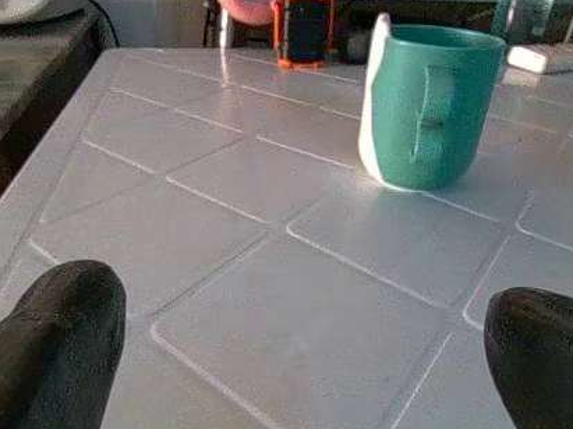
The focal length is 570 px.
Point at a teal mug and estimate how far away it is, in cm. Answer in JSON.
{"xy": [431, 75], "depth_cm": 30.7}
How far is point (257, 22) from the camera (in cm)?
69.3
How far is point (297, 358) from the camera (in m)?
0.223
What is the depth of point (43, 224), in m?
0.308
